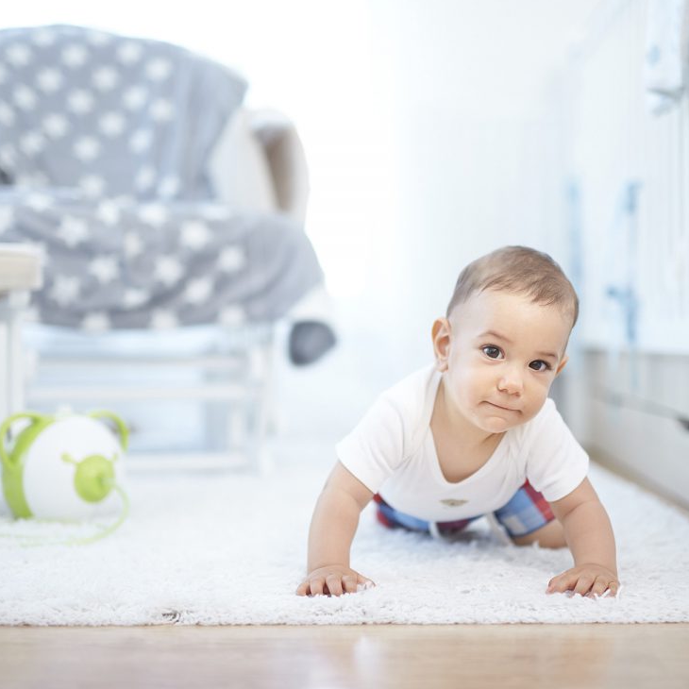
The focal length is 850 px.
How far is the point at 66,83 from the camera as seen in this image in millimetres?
2004

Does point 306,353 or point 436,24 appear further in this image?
point 436,24

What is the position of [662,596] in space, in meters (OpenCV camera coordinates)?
(0.30, 0.24, 0.80)

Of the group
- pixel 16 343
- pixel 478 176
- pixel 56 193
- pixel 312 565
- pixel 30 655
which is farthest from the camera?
pixel 478 176

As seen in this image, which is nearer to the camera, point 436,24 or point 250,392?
point 250,392

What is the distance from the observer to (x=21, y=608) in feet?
2.45

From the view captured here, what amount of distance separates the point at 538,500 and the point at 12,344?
0.82 m

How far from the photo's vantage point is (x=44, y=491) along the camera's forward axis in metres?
1.14

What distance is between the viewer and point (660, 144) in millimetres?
1548

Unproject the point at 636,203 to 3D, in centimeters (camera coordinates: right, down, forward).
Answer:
(58, -28, 170)

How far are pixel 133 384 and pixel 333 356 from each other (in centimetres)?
85

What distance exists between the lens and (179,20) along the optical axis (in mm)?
2365

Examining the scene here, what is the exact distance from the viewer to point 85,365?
5.50 ft

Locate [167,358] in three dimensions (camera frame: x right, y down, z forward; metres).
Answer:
(-0.35, 0.03, 1.70)

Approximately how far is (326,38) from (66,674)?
2.14 meters

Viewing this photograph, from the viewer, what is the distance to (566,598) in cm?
78

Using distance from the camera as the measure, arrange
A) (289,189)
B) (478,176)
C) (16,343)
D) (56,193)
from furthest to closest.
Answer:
(478,176) > (289,189) > (56,193) > (16,343)

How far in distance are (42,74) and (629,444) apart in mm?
1562

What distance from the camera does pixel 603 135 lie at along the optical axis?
6.47ft

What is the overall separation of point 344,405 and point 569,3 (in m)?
1.38

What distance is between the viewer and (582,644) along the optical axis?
68 cm

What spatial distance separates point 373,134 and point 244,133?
1.87ft

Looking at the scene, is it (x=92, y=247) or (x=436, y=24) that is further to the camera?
(x=436, y=24)
